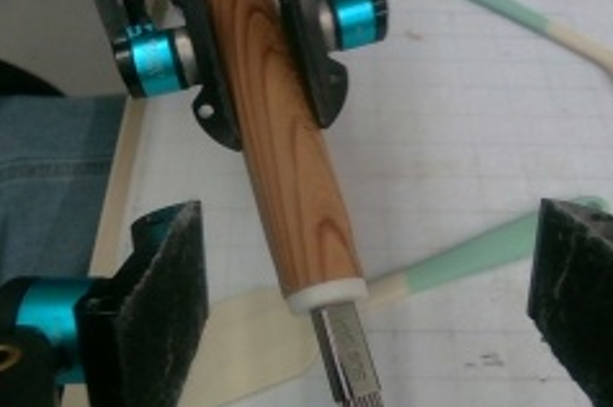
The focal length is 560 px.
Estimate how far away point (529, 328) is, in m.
0.236
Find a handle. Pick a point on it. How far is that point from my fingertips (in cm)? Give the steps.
Where the fingertips would meet: pixel (357, 251), depth ≈ 11.2 cm
Handle: pixel (297, 194), depth ≈ 12.4 cm
Forward = object depth - fingertip depth = 12.4 - 11.2 = 1.2 cm
Right of the fingertips ≈ -1.2 cm
Down from the fingertips ≈ -1.2 cm
Distance = √(forward² + right² + down²) = √(1.2² + (-1.2)² + (-1.2)²) = 2.1 cm
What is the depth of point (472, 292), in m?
0.244
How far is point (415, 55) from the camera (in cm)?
31.6
